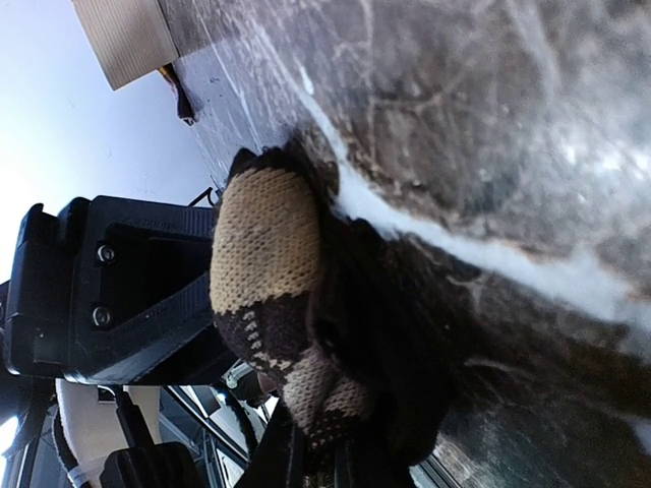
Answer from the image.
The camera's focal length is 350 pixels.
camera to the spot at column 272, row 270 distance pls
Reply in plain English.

The depth is 71 millimetres.

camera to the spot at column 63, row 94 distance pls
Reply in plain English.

The depth is 564 millimetres.

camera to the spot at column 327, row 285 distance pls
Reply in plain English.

The depth is 73 millimetres.

